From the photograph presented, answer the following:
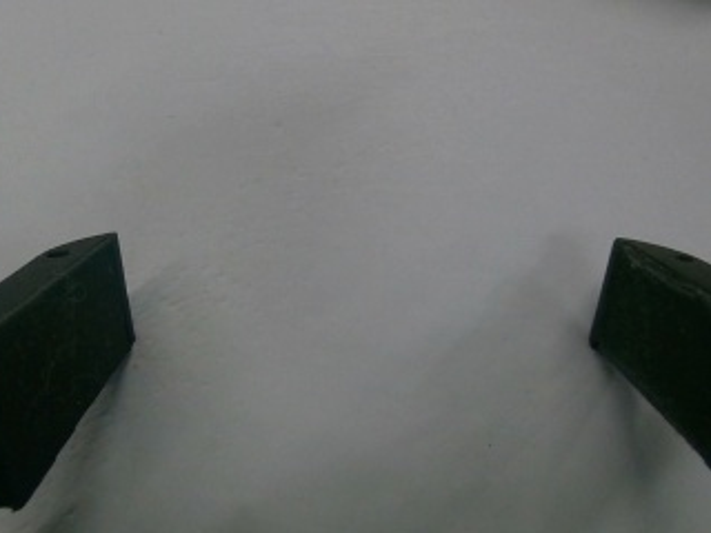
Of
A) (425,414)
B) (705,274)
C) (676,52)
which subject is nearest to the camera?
(705,274)

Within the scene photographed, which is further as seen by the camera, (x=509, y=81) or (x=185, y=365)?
(x=509, y=81)

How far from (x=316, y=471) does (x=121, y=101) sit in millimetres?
99

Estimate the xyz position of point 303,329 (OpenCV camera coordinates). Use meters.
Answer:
(-0.011, 0.013, 0.098)

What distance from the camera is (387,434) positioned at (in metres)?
0.09

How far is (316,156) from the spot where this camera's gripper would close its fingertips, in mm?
32

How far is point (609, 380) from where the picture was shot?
0.325 ft

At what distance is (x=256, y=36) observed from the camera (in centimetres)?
13.0

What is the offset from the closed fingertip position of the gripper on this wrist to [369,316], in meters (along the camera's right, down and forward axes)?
(-0.001, 0.008, -0.012)

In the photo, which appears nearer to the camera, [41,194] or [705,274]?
[705,274]

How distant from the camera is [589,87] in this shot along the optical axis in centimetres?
13.1

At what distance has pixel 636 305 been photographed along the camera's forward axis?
0.08 m

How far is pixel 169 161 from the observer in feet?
0.37

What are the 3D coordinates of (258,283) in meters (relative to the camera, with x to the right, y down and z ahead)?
(-0.021, 0.004, 0.101)

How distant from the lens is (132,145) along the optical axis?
113mm

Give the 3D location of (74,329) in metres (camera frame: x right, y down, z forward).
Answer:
(-0.042, 0.009, 0.069)

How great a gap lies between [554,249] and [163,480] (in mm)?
93

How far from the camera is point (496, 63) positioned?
0.435 ft

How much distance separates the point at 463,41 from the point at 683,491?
117 millimetres

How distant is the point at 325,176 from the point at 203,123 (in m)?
0.03

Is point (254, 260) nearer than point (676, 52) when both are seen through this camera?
Yes

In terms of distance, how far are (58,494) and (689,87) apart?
0.578ft

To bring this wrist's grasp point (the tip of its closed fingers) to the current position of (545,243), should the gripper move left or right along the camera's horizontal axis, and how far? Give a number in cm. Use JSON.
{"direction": "right", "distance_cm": 3.9}

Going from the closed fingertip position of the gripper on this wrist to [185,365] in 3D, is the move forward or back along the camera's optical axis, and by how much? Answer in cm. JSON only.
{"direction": "back", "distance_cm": 1.9}

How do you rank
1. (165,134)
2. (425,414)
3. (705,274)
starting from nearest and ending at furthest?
(705,274), (425,414), (165,134)

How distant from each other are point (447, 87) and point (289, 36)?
45 millimetres

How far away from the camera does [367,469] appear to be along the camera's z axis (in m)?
0.09
